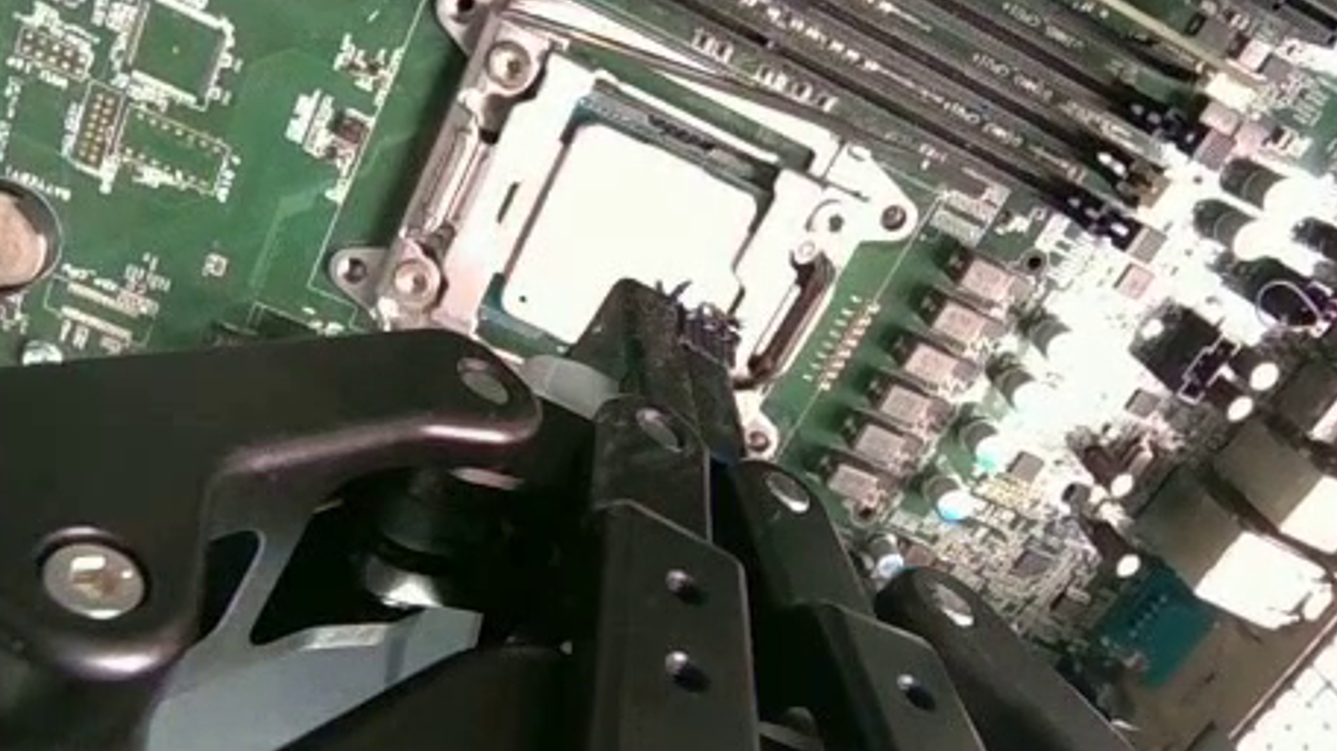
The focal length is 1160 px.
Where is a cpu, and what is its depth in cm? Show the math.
Pixel: (646, 215)
Edges: (538, 209), (729, 298)
Size in pixels = √((729 − 538)² + (298 − 209)²) = 211 px
Real size ≈ 4.2 cm
Depth = focal length × real size / size in pixels = 1160 × 4.2 / 211 = 23.1 cm
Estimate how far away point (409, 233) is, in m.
0.228
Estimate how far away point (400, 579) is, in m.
0.111
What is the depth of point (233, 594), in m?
0.094
